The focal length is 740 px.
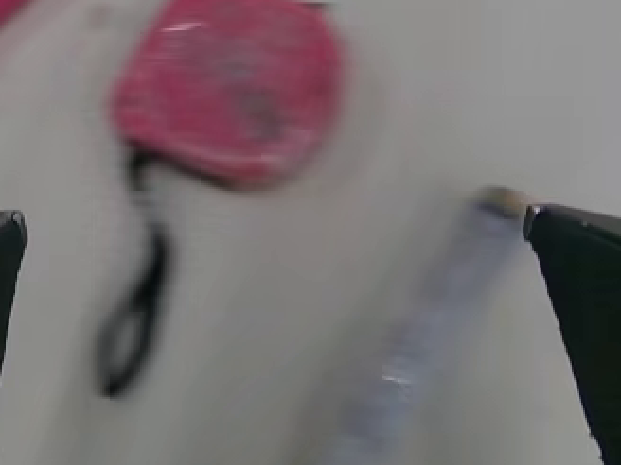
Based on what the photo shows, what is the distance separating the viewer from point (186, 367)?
18.4 centimetres

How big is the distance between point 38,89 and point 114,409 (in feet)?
0.313

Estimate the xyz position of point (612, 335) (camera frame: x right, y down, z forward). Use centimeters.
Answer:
(3.3, 1.1, 8.9)

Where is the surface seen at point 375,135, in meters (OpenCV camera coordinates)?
(0.017, -0.027, 0.208)

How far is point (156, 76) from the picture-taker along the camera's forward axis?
0.638ft

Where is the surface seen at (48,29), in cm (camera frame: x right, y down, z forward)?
(-8.0, -6.2, 21.5)

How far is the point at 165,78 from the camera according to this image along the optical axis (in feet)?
0.638

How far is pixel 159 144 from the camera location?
0.190m

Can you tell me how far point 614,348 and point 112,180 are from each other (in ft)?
0.474

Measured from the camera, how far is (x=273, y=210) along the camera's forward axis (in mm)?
200

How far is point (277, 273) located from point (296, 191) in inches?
0.92

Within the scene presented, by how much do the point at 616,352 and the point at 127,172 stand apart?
0.144 m

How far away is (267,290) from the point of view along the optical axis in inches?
7.57

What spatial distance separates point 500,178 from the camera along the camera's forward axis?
0.666 feet

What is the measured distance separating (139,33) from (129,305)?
8.4cm

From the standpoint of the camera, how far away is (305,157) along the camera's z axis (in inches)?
7.68

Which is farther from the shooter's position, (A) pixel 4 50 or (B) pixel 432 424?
(A) pixel 4 50

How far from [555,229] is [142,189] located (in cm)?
12.7

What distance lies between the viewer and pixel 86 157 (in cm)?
20.2

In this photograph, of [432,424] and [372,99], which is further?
[372,99]
